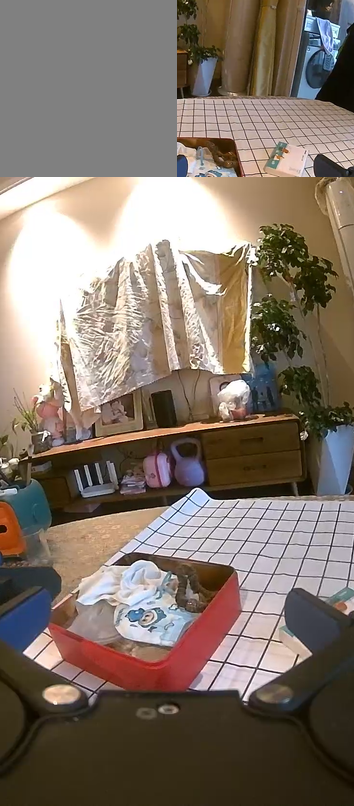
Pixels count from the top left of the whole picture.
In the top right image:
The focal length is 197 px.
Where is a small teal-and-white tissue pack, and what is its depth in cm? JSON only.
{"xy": [287, 161], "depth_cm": 44.9}
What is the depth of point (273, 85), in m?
1.992
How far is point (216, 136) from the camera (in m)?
0.556
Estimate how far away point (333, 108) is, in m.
0.855
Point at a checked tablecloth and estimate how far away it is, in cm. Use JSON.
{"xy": [279, 118], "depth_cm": 70.4}
